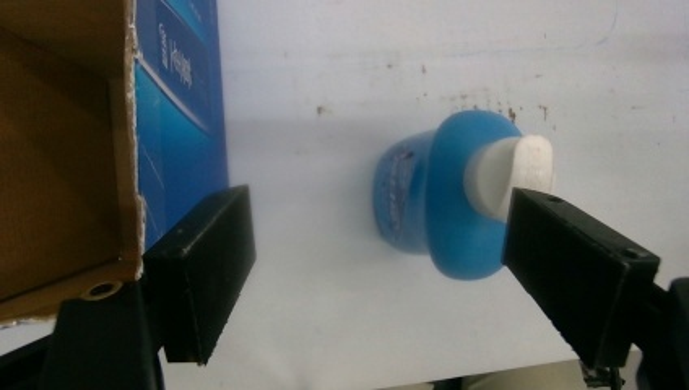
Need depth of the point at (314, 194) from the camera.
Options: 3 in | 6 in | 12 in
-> 12 in
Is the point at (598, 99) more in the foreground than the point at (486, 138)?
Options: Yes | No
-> No
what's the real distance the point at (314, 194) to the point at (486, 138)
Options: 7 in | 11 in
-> 7 in
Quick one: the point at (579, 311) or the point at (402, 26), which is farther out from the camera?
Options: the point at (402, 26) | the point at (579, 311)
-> the point at (402, 26)
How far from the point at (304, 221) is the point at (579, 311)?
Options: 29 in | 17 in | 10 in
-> 10 in
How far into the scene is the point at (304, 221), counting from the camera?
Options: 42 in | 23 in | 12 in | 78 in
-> 12 in
